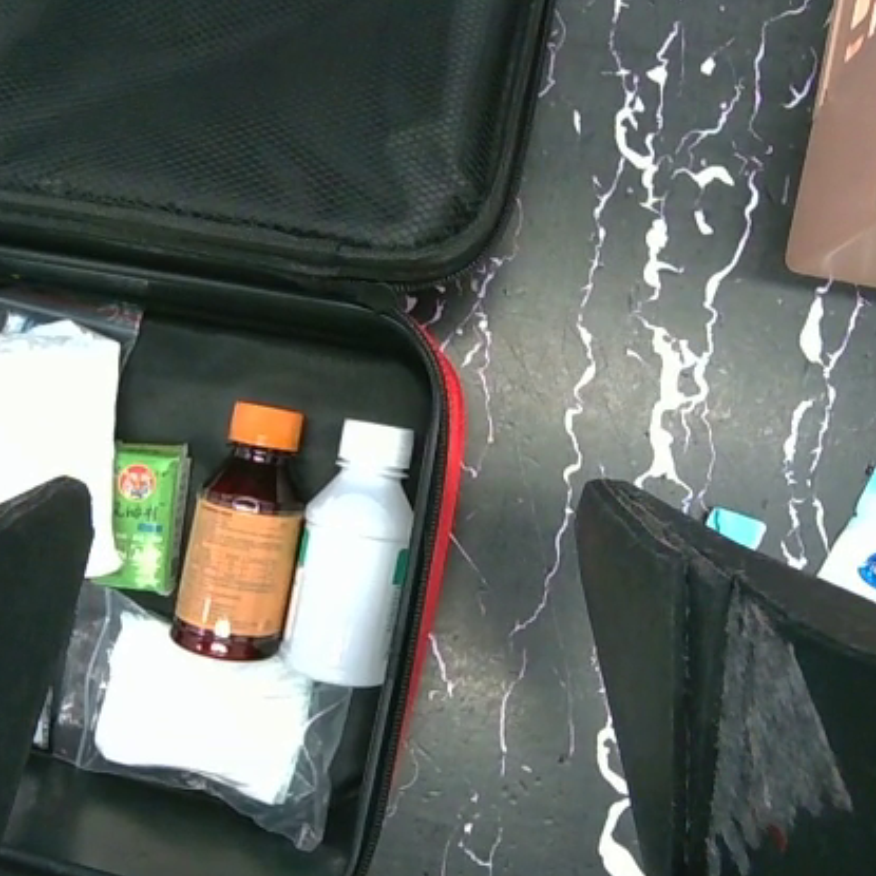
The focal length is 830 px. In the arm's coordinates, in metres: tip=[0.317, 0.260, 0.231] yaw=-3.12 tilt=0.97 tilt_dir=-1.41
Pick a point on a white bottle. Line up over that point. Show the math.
White bottle: pixel (359, 520)
Going straight down, the gripper lands at: (418, 480)
Error right in the picture ≈ -0.026 m
Error up in the picture ≈ -0.016 m
Picture right, in the arm's axes = (cos(yaw), sin(yaw)) = (cos(-3.12), sin(-3.12)) = (-1.000, -0.022)
Picture up, in the arm's axes = (-sin(yaw), cos(yaw)) = (0.022, -1.000)
Move = error right × picture right + error up × picture up = -0.026 × (-1.000, -0.022) + (-0.016) × (0.022, -1.000) = (0.026, 0.017) m
Goal = tip + move = (0.317, 0.260) + (0.026, 0.017) = (0.343, 0.277) m
Distance to move = √(0.026² + 0.017²) = 0.031 m
Already lined up (within 0.02 m)? 0.031 ≥ 0.02, so no
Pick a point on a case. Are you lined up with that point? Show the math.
Case: pixel (233, 108)
Going straight down, the gripper lands at: (418, 480)
Error right in the picture ≈ -0.068 m
Error up in the picture ≈ 0.135 m
Picture right, in the arm's axes = (cos(yaw), sin(yaw)) = (cos(-3.12), sin(-3.12)) = (-1.000, -0.022)
Picture up, in the arm's axes = (-sin(yaw), cos(yaw)) = (0.022, -1.000)
Move = error right × picture right + error up × picture up = -0.068 × (-1.000, -0.022) + 0.135 × (0.022, -1.000) = (0.071, -0.134) m
Goal = tip + move = (0.317, 0.260) + (0.071, -0.134) = (0.388, 0.126) m
Distance to move = √(0.071² + (-0.134)²) = 0.152 m
Lined up (within 0.02 m)? 0.152 ≥ 0.02, so no
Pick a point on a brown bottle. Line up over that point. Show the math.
Brown bottle: pixel (252, 509)
Going straight down, the gripper lands at: (418, 480)
Error right in the picture ≈ -0.068 m
Error up in the picture ≈ -0.013 m
Picture right, in the arm's axes = (cos(yaw), sin(yaw)) = (cos(-3.12), sin(-3.12)) = (-1.000, -0.022)
Picture up, in the arm's axes = (-sin(yaw), cos(yaw)) = (0.022, -1.000)
Move = error right × picture right + error up × picture up = -0.068 × (-1.000, -0.022) + (-0.013) × (0.022, -1.000) = (0.068, 0.014) m
Goal = tip + move = (0.317, 0.260) + (0.068, 0.014) = (0.385, 0.274) m
Distance to move = √(0.068² + 0.014²) = 0.069 m
Already lined up (within 0.02 m)? 0.069 ≥ 0.02, so no
